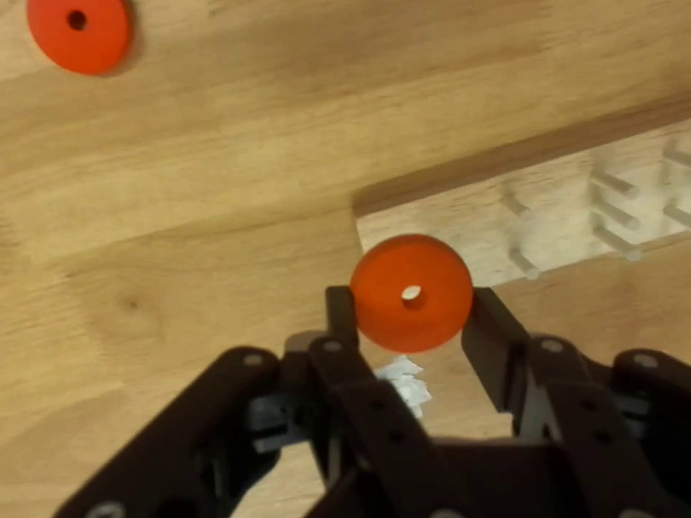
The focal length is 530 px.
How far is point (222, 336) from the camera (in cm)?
26.6
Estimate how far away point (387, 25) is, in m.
0.21
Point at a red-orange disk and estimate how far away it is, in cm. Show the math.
Location: (411, 277)
Edge pixels: (355, 304), (471, 281)
Apparent size = √((471 - 355)² + (304 - 281)²) = 118 px
Actual size ≈ 3.4 cm
Distance from the camera = focal length · actual size / apparent size = 530 · 3.4 / 118 = 15.3 cm
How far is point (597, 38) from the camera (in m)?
0.22
